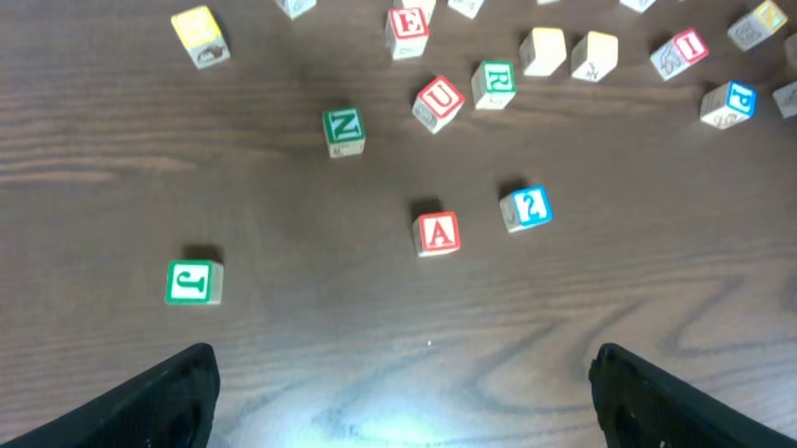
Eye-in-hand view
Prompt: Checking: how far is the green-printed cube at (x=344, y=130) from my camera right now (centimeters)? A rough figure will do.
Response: about 32 centimeters

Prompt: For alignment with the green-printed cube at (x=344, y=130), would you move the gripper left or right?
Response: left

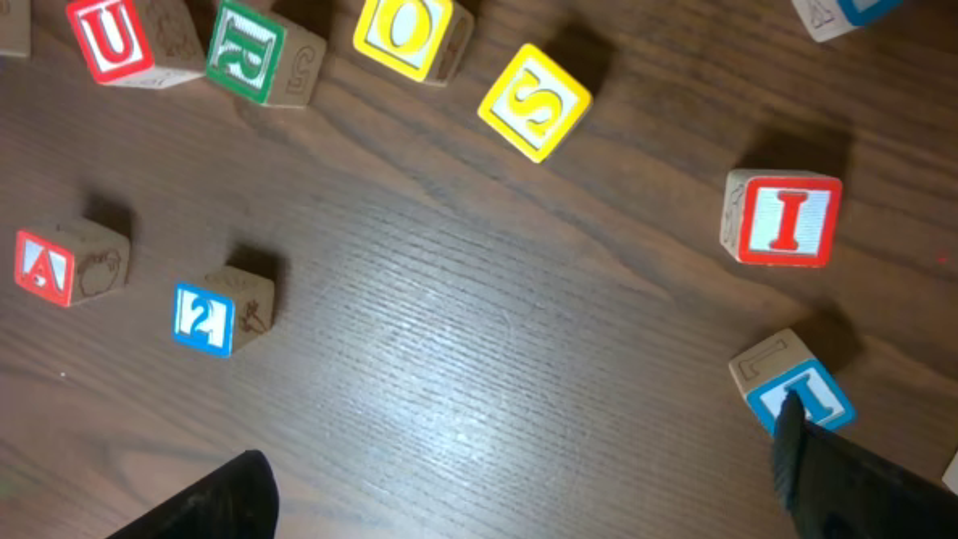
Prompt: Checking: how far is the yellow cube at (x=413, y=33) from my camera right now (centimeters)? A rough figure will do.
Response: about 18 centimeters

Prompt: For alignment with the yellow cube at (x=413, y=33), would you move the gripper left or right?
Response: left

